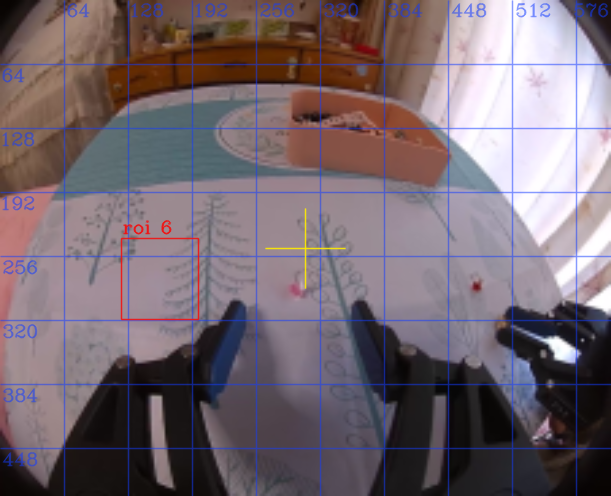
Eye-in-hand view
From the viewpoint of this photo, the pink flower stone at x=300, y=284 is 147 millimeters away.
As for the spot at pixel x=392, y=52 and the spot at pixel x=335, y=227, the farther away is the spot at pixel x=392, y=52.
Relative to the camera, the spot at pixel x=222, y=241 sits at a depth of 161 millimeters.
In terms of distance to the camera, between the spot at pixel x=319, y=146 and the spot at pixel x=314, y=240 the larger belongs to the spot at pixel x=319, y=146.
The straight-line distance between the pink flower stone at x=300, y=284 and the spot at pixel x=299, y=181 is 105 millimeters.
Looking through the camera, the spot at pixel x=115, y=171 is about 200 millimeters away.
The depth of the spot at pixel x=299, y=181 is 211 millimeters.
